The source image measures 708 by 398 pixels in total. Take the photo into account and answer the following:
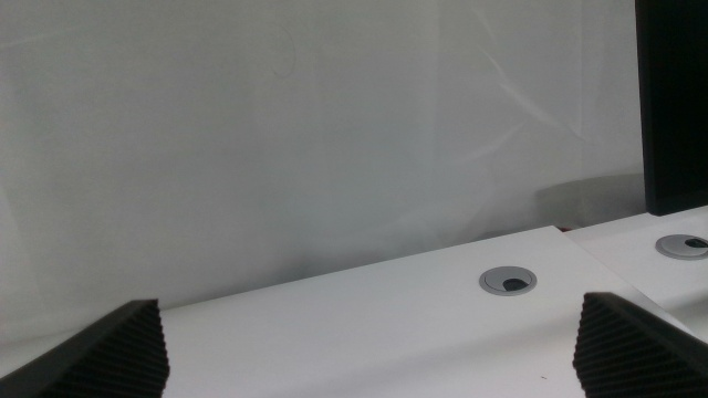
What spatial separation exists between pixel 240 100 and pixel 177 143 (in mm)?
83

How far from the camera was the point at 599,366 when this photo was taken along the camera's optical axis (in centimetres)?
10.9

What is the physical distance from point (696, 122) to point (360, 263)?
385 mm

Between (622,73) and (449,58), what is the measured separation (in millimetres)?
242

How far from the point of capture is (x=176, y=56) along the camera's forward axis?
0.52m

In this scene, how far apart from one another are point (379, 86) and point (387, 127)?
4.9 centimetres

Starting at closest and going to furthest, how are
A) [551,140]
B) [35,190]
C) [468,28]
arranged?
[35,190]
[468,28]
[551,140]

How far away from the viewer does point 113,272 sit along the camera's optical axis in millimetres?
576

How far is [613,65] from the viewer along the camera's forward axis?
0.64 meters

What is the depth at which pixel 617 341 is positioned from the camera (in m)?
0.10

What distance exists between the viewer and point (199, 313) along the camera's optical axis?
569 millimetres

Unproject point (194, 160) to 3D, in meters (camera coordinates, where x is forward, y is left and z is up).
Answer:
(0.557, 0.170, 0.045)

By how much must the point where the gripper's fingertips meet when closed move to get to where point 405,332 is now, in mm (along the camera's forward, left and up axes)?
(351, -48, -91)

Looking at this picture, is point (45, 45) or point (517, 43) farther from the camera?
point (517, 43)

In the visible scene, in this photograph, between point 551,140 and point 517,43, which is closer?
point 517,43

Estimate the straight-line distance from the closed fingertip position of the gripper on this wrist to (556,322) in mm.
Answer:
380

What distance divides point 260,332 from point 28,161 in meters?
0.30

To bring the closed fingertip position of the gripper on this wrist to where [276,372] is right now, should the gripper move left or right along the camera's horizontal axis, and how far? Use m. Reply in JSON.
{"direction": "left", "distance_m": 0.070}

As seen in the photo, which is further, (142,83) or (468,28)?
(468,28)

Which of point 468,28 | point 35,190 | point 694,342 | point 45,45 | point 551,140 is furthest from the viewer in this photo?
point 551,140

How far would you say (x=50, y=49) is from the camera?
0.49 meters

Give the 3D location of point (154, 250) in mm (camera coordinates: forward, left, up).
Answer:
(579, 222, -56)

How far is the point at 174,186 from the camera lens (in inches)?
22.12

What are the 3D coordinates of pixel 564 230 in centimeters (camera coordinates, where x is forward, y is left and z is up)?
(69.7, -30.3, -4.0)

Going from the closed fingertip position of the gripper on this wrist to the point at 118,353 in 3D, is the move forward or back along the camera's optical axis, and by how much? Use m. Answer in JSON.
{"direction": "back", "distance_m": 0.020}

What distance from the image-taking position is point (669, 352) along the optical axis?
0.09 meters

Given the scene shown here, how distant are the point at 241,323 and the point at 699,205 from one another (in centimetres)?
44.7
